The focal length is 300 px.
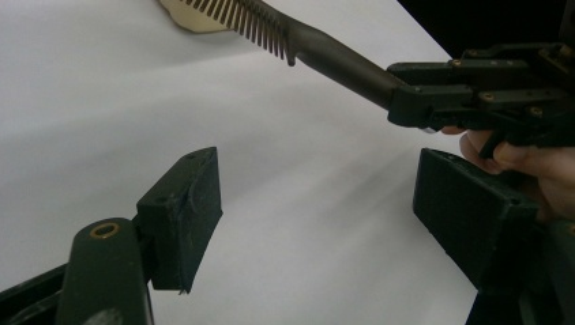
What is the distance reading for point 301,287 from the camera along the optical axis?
7.66 inches

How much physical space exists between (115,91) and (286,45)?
133mm

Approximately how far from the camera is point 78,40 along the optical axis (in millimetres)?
210

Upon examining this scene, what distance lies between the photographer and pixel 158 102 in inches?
8.41

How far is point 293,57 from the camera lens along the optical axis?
0.144 m

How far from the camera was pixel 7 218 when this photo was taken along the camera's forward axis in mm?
145

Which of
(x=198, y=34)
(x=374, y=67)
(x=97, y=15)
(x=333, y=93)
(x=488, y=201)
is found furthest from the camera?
(x=333, y=93)

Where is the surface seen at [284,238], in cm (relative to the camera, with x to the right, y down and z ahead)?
(-0.2, 5.3, 20.6)

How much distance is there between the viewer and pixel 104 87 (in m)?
0.200

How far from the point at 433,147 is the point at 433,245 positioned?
128mm

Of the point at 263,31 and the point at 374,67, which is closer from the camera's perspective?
the point at 263,31

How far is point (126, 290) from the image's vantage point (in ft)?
0.161

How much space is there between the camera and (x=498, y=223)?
69 millimetres

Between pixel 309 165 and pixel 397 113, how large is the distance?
0.097m

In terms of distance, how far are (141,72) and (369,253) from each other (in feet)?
0.732

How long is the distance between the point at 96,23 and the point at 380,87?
8.48 inches

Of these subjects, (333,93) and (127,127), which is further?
(333,93)

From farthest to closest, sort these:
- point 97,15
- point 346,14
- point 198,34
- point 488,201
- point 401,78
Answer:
1. point 346,14
2. point 198,34
3. point 97,15
4. point 401,78
5. point 488,201

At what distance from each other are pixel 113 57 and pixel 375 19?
37.6 cm

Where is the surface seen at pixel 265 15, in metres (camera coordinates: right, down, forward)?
(-0.010, -0.068, 0.136)

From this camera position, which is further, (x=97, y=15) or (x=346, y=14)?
(x=346, y=14)

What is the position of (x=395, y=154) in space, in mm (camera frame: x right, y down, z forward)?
(113, -8, 309)

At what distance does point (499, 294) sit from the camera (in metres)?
0.073
